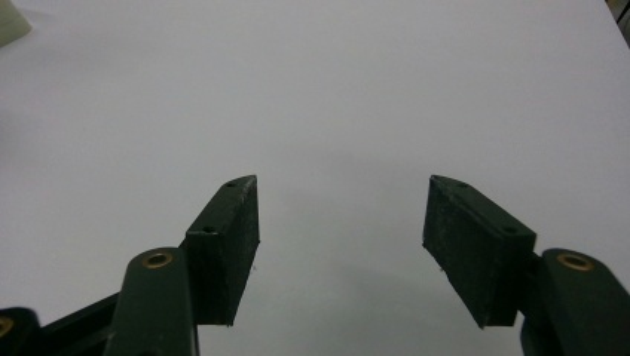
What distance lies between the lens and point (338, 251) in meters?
0.138

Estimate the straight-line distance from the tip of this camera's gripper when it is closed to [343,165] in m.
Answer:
0.059

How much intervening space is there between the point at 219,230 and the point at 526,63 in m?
0.254

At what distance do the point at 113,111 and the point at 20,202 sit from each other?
0.073 metres

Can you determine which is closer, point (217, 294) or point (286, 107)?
point (217, 294)

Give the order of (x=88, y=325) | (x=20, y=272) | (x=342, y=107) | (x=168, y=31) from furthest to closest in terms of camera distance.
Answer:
(x=168, y=31) > (x=342, y=107) > (x=20, y=272) > (x=88, y=325)

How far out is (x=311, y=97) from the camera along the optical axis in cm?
20.8

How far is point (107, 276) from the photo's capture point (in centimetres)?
13.3

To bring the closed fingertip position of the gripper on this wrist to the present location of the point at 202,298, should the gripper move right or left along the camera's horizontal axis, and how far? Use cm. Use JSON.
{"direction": "left", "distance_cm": 3.4}

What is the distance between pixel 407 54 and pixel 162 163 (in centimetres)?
18.6

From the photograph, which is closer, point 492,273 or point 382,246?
point 492,273

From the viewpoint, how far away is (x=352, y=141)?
180mm

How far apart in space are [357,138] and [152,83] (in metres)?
0.149

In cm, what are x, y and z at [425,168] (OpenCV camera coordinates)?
(5.8, -0.5, 16.7)

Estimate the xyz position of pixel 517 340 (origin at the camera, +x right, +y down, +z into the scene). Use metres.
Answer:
(0.068, 0.054, 0.106)

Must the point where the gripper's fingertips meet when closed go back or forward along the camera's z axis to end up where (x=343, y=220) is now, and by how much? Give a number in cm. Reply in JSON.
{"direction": "forward", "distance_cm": 3.5}

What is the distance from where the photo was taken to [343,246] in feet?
0.456

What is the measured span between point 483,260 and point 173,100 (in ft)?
0.661

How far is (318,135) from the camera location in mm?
185

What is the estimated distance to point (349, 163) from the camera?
0.558 ft

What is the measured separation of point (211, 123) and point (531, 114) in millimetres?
192

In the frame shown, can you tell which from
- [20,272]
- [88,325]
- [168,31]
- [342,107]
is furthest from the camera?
[168,31]

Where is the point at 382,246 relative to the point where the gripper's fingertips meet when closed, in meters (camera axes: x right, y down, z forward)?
(0.021, 0.021, 0.026)

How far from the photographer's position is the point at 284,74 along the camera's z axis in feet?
0.737

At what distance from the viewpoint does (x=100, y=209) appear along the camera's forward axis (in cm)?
15.5

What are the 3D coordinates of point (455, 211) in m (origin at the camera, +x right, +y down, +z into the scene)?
(0.037, 0.008, 0.084)
